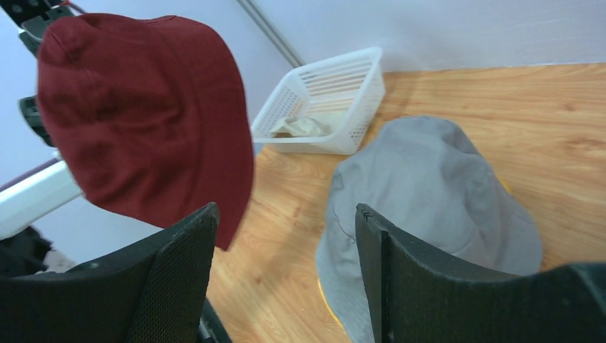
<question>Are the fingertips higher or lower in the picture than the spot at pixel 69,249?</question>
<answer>Higher</answer>
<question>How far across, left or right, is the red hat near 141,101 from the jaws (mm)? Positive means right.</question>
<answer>-133</answer>
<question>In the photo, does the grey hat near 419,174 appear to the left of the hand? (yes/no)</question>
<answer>No</answer>
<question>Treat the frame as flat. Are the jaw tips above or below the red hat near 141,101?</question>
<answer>Below</answer>
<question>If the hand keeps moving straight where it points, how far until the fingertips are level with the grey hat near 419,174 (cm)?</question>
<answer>6.7</answer>
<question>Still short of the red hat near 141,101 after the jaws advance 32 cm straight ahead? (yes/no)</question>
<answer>No</answer>
